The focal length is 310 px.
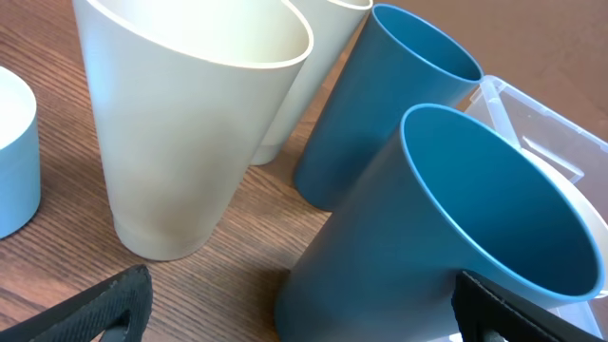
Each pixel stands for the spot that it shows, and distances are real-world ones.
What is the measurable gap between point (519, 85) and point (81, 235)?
0.64 metres

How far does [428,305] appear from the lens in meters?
0.11

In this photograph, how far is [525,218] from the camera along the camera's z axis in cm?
14.2

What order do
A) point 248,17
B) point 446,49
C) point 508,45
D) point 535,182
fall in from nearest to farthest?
point 535,182, point 248,17, point 446,49, point 508,45

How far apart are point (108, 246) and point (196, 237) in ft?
0.20

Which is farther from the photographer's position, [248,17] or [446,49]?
[446,49]

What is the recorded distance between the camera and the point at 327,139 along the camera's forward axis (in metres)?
0.25

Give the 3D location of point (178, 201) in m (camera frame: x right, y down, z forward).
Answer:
(-0.063, 0.015, 0.153)

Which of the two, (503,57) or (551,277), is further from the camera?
(503,57)

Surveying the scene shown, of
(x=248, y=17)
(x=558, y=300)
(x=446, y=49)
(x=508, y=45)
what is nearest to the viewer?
(x=558, y=300)

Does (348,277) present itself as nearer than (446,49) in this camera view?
Yes

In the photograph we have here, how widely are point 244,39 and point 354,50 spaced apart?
3.44 inches

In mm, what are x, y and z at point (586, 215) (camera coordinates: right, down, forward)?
(303, 46, 330)

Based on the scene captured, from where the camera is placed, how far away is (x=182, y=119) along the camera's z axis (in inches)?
4.43

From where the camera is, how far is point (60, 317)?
0.06m

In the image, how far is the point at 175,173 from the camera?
0.14 metres

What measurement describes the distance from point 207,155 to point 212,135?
0.01m

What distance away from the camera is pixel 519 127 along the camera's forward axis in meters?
0.37

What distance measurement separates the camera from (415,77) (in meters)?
0.19

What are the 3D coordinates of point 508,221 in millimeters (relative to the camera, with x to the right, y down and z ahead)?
(98, 24, 148)

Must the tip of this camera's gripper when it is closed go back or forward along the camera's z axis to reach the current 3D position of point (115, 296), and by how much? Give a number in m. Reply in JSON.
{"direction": "back", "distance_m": 0.018}

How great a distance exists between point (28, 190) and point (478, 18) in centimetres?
59.0

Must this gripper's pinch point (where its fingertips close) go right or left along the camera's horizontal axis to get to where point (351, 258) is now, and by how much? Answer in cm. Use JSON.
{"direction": "right", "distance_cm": 2.0}

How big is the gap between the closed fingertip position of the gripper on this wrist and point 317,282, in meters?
0.06

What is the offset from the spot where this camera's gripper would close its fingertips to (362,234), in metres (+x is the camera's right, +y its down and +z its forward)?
(0.023, -0.009, 0.027)

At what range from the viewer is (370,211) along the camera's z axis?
118 millimetres

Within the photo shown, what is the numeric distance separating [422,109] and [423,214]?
0.185ft
